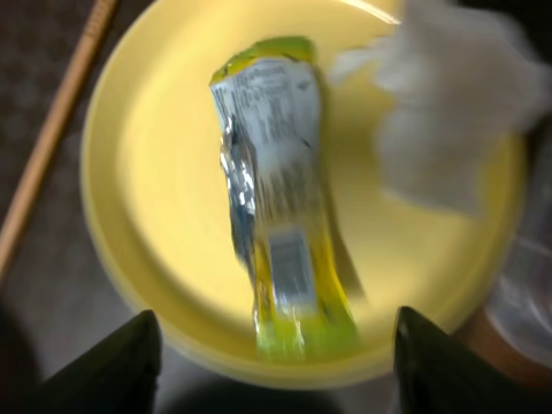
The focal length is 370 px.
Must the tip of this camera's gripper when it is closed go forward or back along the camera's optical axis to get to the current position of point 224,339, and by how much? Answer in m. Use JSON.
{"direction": "forward", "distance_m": 0.077}

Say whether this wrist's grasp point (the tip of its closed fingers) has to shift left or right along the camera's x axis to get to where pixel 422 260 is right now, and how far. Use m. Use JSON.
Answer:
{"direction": "right", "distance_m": 0.068}

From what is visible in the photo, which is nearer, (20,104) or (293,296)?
(293,296)

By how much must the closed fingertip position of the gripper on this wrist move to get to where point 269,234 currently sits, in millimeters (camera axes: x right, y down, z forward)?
(-1, -23, 58)

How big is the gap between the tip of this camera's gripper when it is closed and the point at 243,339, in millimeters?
84

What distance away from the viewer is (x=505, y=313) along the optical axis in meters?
0.168

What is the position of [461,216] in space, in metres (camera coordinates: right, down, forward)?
(0.083, 0.004, 0.167)

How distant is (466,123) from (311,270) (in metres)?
0.098

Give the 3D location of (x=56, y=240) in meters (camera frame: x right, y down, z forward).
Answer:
(-0.111, 0.017, 0.186)

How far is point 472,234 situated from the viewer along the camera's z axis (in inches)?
6.45

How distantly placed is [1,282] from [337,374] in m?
0.172

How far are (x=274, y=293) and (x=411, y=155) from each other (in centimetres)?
9.0

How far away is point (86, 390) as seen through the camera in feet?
0.207

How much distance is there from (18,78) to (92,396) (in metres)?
0.187

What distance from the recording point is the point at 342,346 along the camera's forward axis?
0.155 metres

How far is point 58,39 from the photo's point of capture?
187mm

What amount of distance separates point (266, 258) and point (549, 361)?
0.138 metres

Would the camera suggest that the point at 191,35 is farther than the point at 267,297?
Yes

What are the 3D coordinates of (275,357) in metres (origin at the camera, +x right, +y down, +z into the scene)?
(0.000, 0.063, 0.156)

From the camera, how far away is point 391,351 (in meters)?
0.162

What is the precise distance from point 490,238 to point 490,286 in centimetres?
2.3

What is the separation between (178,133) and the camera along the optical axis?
7.14 inches

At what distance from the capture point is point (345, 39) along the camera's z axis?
0.177 metres

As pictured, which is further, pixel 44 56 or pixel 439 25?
pixel 44 56

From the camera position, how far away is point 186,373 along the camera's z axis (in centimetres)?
18.1
